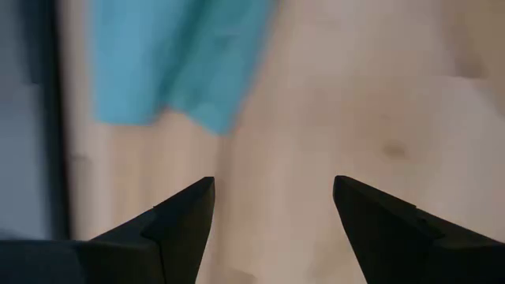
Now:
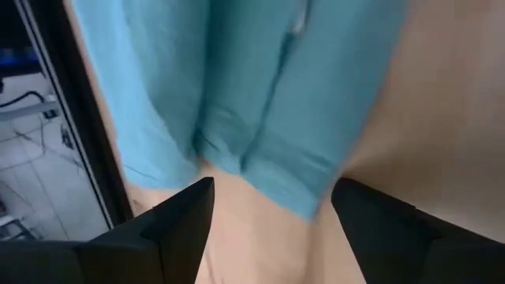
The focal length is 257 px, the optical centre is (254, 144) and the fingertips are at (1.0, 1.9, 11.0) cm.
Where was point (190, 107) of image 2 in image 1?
[168, 70]
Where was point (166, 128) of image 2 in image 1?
[152, 82]
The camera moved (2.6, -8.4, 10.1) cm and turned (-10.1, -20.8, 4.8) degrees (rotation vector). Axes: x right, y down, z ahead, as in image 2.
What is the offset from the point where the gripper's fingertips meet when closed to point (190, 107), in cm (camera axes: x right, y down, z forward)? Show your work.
Same point in image 1: (168, 70)
Lens distortion: small
With the camera's turn undone = (168, 70) rotated by (10.1, 20.8, -4.8) degrees = (254, 27)
Shift in y = 27 - 107 = -80 px
Pixels from centre = 27 - 144 = -117 px
Depth = (focal length * move down - pixels from centre * move ahead) / shift = (257 * (-8.4) - (-117) * 10.1) / (-80) = (-2158.8 - (-1181.7)) / (-80) = -977.1 / (-80) = 12.2 cm
Right of the camera = (x - centre x) * depth / focal length = (190 - 254) * 12.2 / 257 = -3.0 cm
Down from the camera = (y - centre y) * depth / focal length = (107 - 144) * 12.2 / 257 = -1.8 cm
Offset = (right, down, depth) - fingertips = (-3.0, -1.8, 12.2) - (1.0, 1.9, 11.0) = (-4.0, -3.7, 1.2) cm
Between the fingers? no
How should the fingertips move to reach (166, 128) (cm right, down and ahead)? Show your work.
Same point in image 1: (152, 82)
Lens distortion: small
With the camera's turn undone = (152, 82) rotated by (10.1, 20.8, -4.8) degrees = (241, 43)
Shift in y = 43 - 128 = -85 px
Pixels from centre = 43 - 144 = -101 px
Depth = (focal length * move down - pixels from centre * move ahead) / shift = (257 * (-8.4) - (-101) * 10.1) / (-85) = (-2158.8 - (-1020.1)) / (-85) = -1138.7 / (-85) = 13.4 cm
Right of the camera = (x - centre x) * depth / focal length = (166 - 254) * 13.4 / 257 = -4.6 cm
Down from the camera = (y - centre y) * depth / focal length = (128 - 144) * 13.4 / 257 = -0.8 cm
Offset = (right, down, depth) - fingertips = (-4.6, -0.8, 13.4) - (1.0, 1.9, 11.0) = (-5.6, -2.7, 2.4) cm
Between the fingers? no
